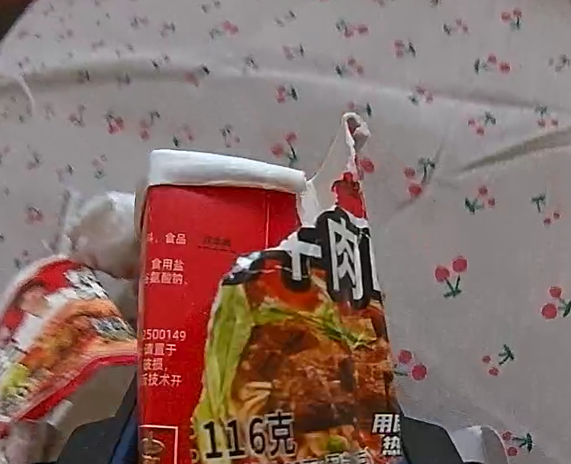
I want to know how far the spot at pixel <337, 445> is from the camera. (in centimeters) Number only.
8.3

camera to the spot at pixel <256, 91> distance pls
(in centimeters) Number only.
25.1

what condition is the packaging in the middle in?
it's torn, with a ragged edge sticking up on the right.

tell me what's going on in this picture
a piece of red food packaging with chinese writing and a food picture is front and center, between the dark gripper tips at the bottom. another bit of colorful packaging is off to the left. behind it all is a pale cloth printed with small cherries and green leaves.

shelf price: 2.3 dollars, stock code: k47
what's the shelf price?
2.3 dollars

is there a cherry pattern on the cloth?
yes, little red cherries

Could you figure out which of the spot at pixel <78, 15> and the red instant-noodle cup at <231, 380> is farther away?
spot at pixel <78, 15>

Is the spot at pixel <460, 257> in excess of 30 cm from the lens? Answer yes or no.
No

